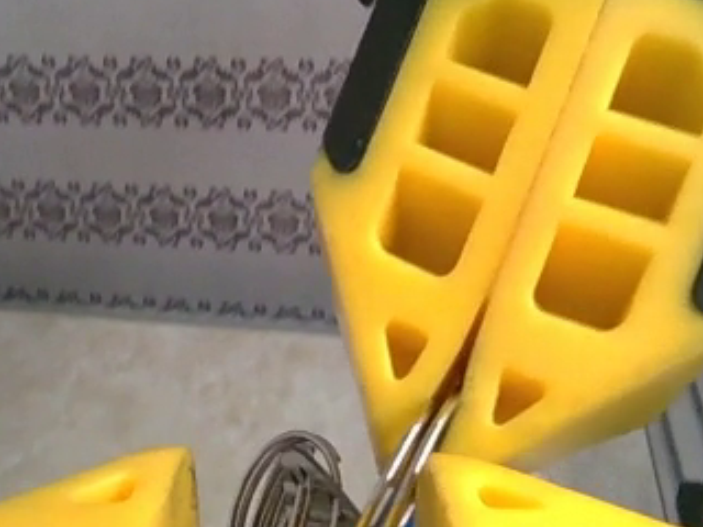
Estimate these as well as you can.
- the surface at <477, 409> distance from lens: 10 centimetres.
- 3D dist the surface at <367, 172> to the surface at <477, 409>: 3 centimetres.
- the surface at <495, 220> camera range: 10 centimetres.
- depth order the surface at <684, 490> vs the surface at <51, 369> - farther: The surface at <51, 369>.
